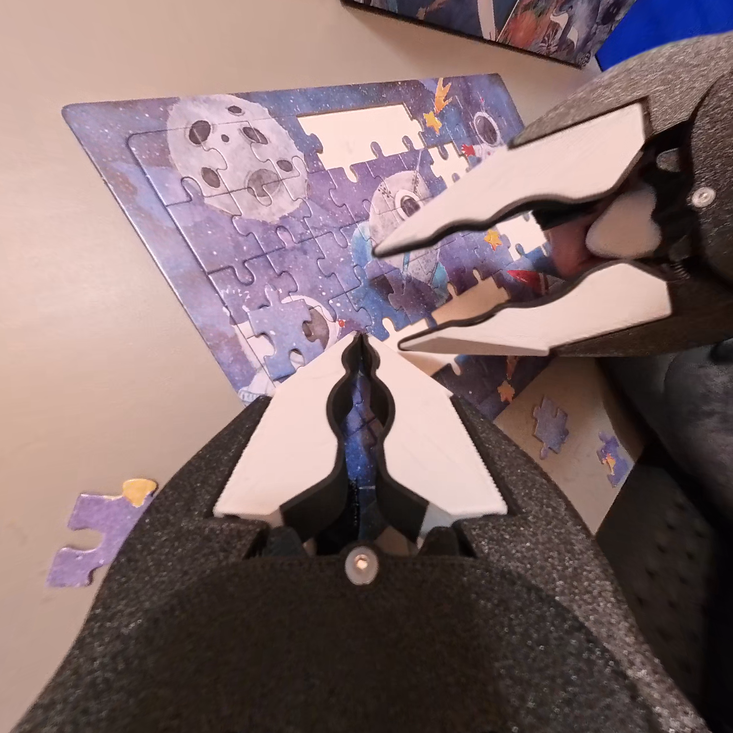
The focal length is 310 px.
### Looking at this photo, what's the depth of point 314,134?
16.5 centimeters from the camera.

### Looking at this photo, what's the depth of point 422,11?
21.2 centimeters from the camera.

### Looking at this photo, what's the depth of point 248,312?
13.4 centimeters from the camera.

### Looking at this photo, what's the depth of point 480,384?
19.0 centimeters from the camera.

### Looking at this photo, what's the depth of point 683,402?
21.2 centimeters from the camera.

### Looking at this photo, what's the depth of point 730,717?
18.3 centimeters from the camera.

